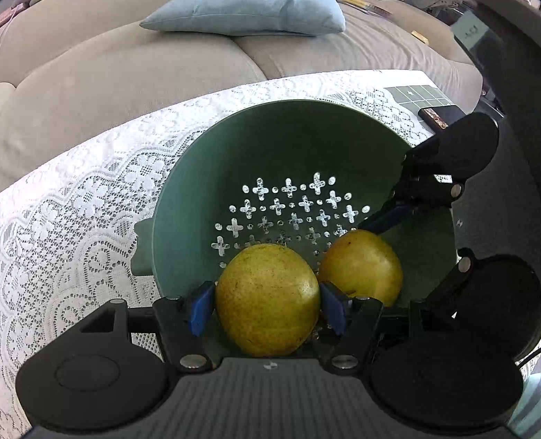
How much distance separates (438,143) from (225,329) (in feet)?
0.547

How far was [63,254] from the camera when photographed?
20.8 centimetres

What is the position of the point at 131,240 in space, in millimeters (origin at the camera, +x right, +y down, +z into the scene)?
(-133, 20, 222)

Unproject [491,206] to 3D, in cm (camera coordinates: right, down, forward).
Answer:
(9.8, -0.6, 8.4)

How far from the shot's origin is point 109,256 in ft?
0.697

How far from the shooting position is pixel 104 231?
0.739 ft

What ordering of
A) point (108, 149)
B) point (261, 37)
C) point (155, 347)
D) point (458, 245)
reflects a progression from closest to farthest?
1. point (458, 245)
2. point (155, 347)
3. point (108, 149)
4. point (261, 37)

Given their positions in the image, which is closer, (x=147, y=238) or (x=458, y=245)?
(x=458, y=245)

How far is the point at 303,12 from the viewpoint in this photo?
0.401 metres

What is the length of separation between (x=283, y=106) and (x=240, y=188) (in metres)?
0.081

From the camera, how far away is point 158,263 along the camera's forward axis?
13.3 centimetres

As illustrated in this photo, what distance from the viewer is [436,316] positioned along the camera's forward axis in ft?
0.253

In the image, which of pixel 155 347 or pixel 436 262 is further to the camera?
pixel 155 347

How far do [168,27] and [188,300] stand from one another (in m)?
0.590

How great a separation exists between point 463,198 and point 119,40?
2.424ft

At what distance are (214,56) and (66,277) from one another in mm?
449

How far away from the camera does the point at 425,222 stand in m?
0.166

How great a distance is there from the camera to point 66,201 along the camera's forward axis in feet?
0.790

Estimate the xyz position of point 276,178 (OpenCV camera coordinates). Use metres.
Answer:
(0.006, -0.038, 0.237)

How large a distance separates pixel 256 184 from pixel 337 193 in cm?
7.8

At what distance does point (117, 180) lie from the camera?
257 millimetres

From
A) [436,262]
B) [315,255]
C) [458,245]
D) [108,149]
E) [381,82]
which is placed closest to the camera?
[458,245]

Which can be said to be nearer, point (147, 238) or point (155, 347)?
point (147, 238)
